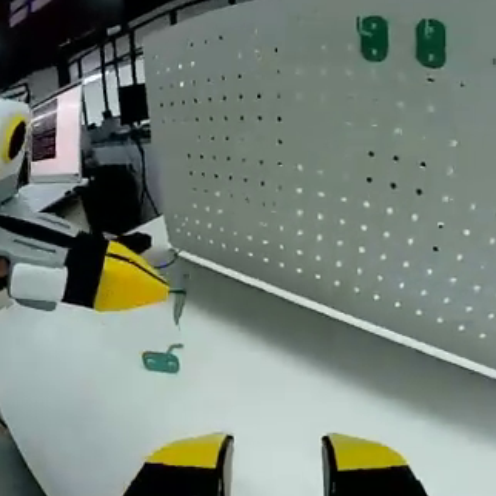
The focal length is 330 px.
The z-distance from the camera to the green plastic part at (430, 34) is 18 centimeters.
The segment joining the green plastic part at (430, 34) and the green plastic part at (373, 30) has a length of 5 centimeters.
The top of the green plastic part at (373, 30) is 33 centimeters above the tabletop.
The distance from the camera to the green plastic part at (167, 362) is 33 centimeters.
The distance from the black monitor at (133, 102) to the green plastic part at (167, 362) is 277 centimeters.
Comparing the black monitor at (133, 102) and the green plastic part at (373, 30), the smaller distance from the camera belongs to the green plastic part.
